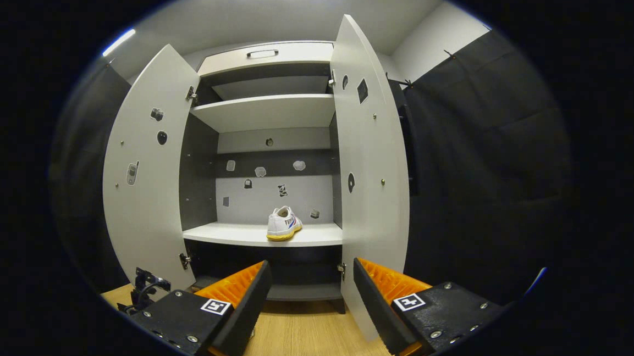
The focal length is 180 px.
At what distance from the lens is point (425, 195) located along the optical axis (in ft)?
2.752

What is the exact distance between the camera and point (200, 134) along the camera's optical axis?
521 millimetres

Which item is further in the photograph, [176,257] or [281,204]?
[281,204]

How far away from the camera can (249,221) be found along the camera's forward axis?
67.1cm

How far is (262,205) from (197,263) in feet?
1.246

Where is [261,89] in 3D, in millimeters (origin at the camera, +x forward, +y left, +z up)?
(605, 221, 412)

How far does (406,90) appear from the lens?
37.89 inches

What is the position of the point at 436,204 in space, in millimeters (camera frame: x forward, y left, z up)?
(753, -628, -152)

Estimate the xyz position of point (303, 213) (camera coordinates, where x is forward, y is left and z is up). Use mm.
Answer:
(690, 54, -162)

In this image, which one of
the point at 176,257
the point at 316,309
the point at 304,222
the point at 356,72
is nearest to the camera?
the point at 356,72

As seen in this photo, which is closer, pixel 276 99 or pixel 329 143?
pixel 276 99

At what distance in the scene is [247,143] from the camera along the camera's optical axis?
70.2 cm

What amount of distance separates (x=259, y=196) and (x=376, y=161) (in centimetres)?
56.6

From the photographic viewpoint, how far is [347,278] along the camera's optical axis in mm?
351

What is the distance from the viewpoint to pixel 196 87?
0.407 meters

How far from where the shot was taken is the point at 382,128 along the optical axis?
0.675 feet

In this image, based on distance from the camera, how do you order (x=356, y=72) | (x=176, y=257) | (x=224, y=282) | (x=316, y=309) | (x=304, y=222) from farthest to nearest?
(x=304, y=222) → (x=316, y=309) → (x=176, y=257) → (x=356, y=72) → (x=224, y=282)

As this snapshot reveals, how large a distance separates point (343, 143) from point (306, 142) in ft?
1.180

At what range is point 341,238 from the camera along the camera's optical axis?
42.7 centimetres

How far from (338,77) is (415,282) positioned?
18.87 inches

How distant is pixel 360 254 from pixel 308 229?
312 mm

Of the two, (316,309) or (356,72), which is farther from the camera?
(316,309)

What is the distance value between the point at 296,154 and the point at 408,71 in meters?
1.571
